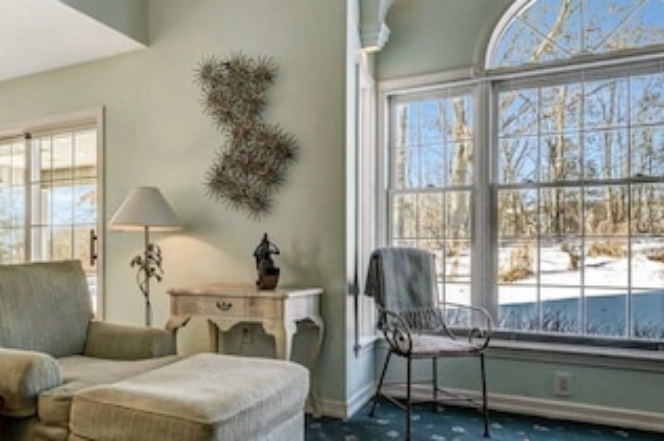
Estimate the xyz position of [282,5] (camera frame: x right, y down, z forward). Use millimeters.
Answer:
(-348, -1365, 3593)

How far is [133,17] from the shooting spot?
3853 millimetres

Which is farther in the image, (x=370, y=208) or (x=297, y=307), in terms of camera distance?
(x=370, y=208)

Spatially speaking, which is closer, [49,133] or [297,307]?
[297,307]

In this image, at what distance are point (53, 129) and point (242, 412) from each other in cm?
348

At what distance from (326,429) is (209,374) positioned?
1165mm

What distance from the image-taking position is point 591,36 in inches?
148

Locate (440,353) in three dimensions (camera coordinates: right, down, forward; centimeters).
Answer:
(54, 72, 314)

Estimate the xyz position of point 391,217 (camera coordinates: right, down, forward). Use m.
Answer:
(0.37, -0.02, 4.11)

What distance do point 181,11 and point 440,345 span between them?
9.22 feet

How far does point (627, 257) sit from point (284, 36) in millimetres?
2446

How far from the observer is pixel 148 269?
353 centimetres

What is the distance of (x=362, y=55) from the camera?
3726 mm

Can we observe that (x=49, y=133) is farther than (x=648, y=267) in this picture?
Yes

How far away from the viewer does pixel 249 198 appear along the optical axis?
362 cm

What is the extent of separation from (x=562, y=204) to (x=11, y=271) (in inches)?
127

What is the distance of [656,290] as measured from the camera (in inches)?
143

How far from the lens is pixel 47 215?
4.49m

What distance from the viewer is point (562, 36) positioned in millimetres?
3794

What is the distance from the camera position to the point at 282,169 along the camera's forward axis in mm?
3561

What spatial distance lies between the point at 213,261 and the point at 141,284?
0.65 metres
